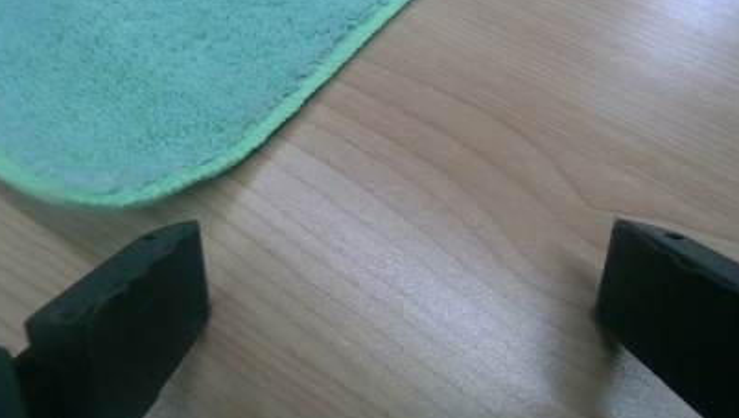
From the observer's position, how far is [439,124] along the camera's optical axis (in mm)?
121

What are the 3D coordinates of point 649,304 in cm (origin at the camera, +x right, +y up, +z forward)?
(5.0, -1.7, 7.2)

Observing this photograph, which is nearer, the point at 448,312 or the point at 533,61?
the point at 448,312

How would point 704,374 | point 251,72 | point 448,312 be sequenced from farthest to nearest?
1. point 251,72
2. point 448,312
3. point 704,374

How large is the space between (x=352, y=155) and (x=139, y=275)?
0.067 metres

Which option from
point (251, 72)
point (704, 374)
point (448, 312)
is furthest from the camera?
point (251, 72)

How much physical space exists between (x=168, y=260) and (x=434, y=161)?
0.074 m

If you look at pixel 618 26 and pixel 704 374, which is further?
pixel 618 26

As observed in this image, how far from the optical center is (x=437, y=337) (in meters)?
0.095

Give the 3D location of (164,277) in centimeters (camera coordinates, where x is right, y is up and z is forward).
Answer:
(-3.6, -1.2, 6.9)

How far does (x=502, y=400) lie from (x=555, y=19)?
126mm

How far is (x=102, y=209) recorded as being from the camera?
108mm

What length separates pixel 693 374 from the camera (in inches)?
2.56

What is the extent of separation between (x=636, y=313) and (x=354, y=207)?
0.067 meters

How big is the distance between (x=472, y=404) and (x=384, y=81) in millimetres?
95

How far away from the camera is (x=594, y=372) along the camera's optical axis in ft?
0.300

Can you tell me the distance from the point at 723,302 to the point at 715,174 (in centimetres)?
7.4

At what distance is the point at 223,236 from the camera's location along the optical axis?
0.105 m

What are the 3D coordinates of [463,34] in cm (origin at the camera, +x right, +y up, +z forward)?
(3.2, 6.0, 13.7)

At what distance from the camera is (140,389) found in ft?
0.208

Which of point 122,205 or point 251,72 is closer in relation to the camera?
point 122,205

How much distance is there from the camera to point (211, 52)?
13.3 centimetres

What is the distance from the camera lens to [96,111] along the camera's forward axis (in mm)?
123
